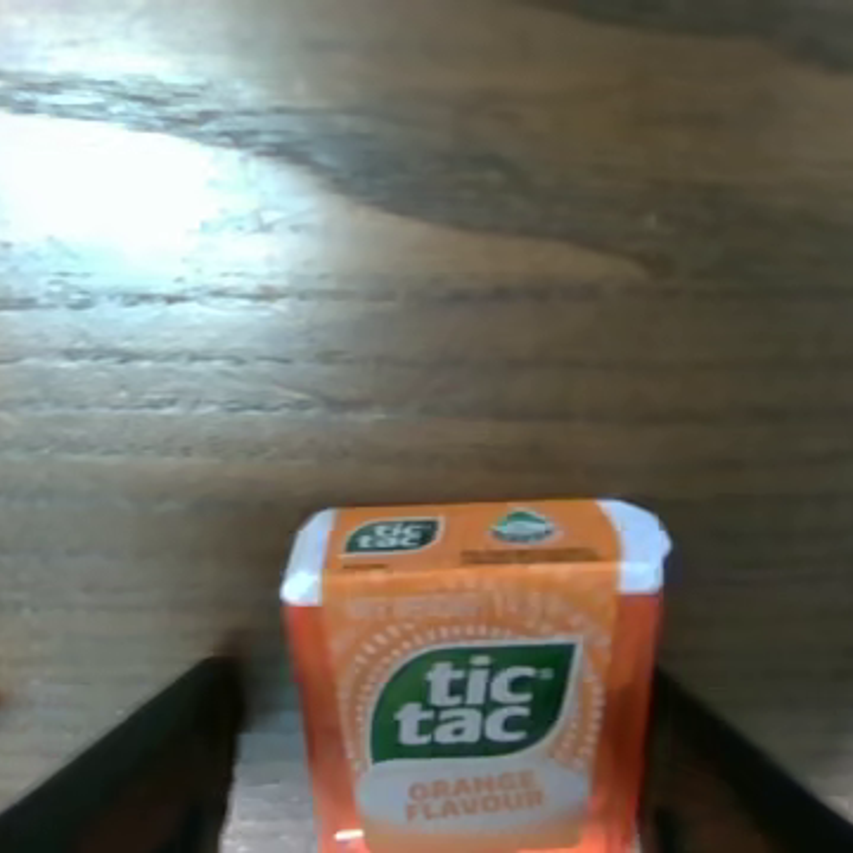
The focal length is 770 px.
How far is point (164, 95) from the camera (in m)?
0.075
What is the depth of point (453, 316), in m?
0.083
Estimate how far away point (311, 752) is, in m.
0.081
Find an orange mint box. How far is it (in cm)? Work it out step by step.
Pixel: (475, 607)
Opposite edges: (297, 676), (650, 676)
Size in the image = 650 - 297 = 353 px
True size: about 3.6 cm
Depth = focal length * true size / size in the image = 770 * 3.6 / 353 = 7.9 cm
